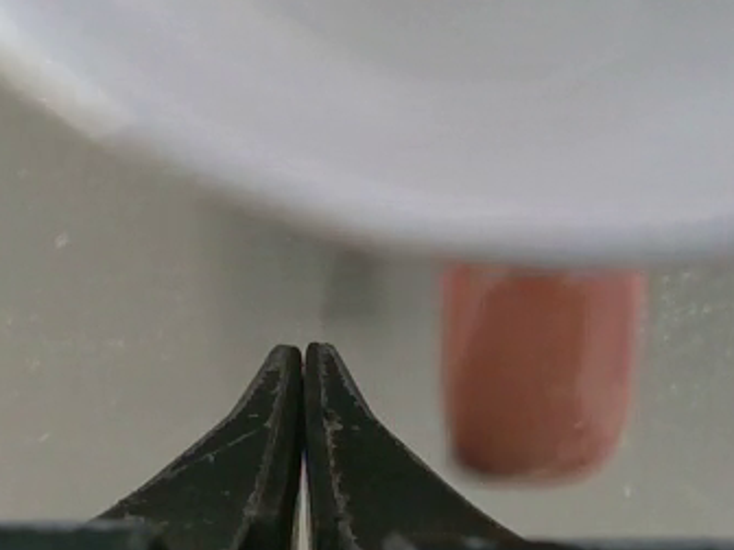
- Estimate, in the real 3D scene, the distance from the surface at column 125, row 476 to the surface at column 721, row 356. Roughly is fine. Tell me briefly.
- Just about 5 in.
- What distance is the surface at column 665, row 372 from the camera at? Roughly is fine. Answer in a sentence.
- I'd estimate 6 in.
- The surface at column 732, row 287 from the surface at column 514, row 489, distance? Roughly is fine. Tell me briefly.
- Straight line: 2 in.
